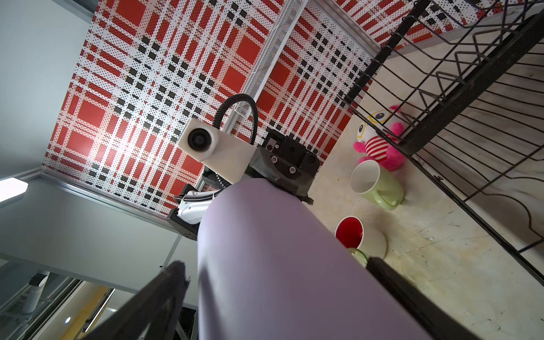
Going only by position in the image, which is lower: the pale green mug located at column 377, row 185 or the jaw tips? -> The jaw tips.
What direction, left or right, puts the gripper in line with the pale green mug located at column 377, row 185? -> Right.
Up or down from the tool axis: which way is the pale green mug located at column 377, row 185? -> Down.
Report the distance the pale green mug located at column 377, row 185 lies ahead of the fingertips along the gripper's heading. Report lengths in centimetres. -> 28.7 cm.
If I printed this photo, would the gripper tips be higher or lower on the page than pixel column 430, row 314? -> Higher.
